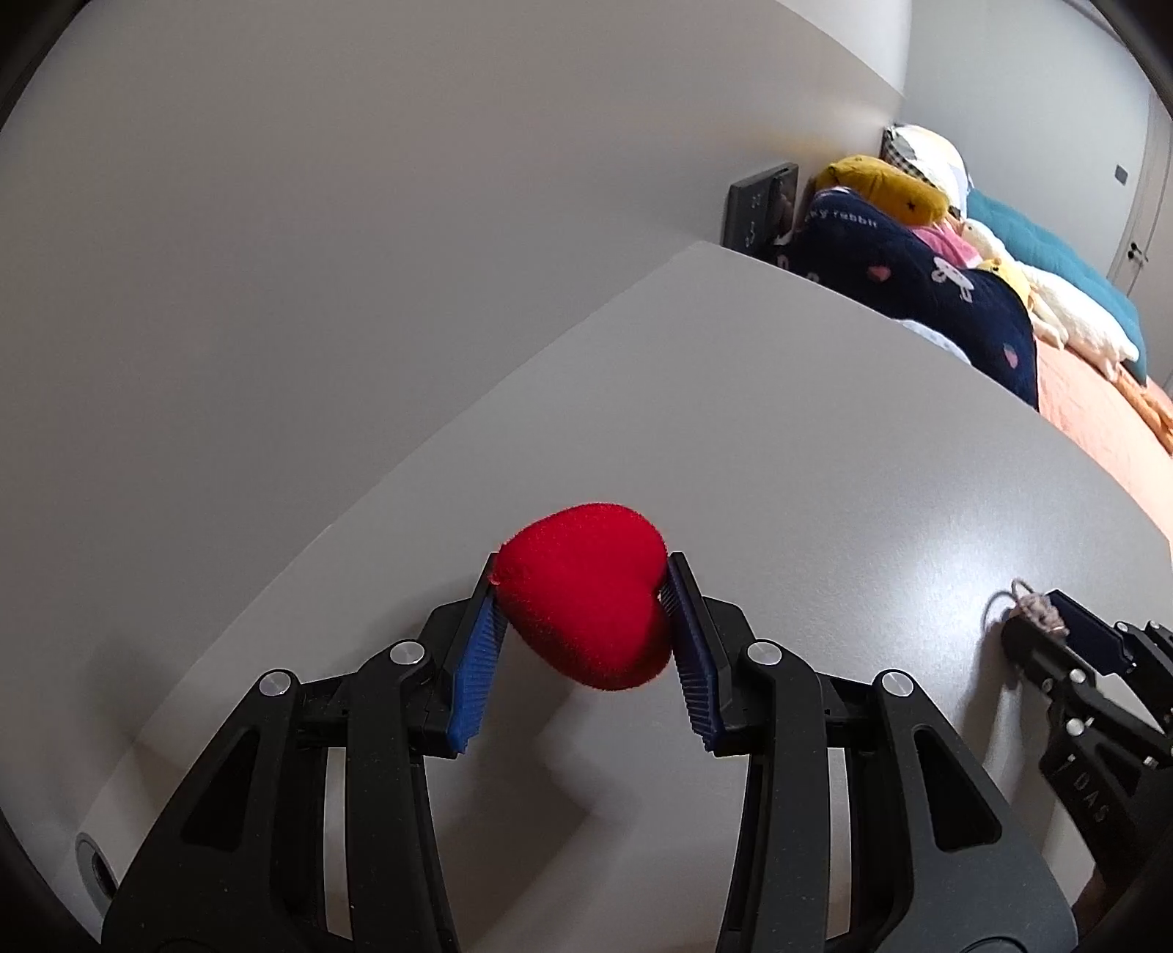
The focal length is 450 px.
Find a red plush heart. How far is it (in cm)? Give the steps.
Location: (587, 598)
Opposite edges: (495, 600), (659, 595)
Apparent size = √((659 − 495)² + (600 − 595)²) = 164 px
Real size ≈ 3.7 cm
Depth = focal length × real size / apparent size = 450 × 3.7 / 164 = 10.2 cm
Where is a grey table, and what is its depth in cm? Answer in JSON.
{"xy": [807, 440], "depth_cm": 18.2}
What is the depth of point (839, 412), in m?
0.192
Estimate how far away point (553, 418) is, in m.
0.194
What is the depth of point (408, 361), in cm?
15.8
